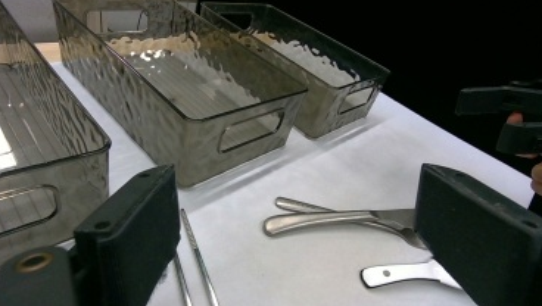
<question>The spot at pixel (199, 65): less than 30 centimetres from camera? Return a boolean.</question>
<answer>False</answer>
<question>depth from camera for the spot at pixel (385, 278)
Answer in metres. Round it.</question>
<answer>It's roughly 0.27 metres from the lens.</answer>
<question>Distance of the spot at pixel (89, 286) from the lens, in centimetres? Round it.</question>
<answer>Estimated at 6 centimetres.</answer>
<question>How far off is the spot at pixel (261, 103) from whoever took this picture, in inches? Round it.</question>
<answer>The depth is 11 inches.</answer>
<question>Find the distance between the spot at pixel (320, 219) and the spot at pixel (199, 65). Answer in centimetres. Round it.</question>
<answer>roughly 28 centimetres</answer>
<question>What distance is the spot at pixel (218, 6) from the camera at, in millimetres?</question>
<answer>It's roughly 496 millimetres from the lens.</answer>
